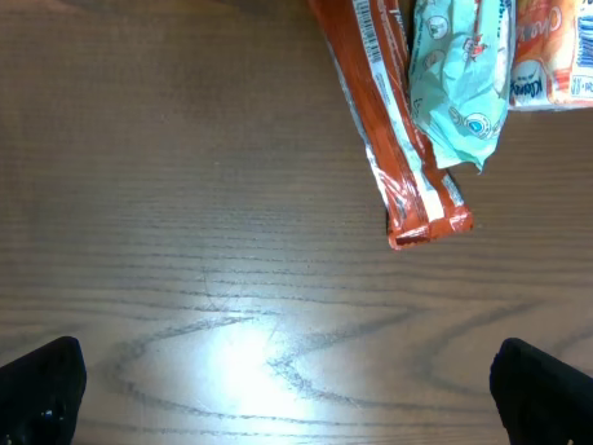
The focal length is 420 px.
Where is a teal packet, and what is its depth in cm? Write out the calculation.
Location: (465, 7)
Opposite edges: (410, 71), (509, 74)
Apparent size = sqrt((509 - 410)^2 + (74 - 71)^2) = 99 px
Actual size: about 4.9 cm
Distance = focal length * actual size / apparent size = 420 * 4.9 / 99 = 20.8 cm
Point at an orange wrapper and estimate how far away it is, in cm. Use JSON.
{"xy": [353, 4], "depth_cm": 21.3}
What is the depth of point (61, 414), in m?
0.087
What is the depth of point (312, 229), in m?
0.262
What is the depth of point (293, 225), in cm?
26.0
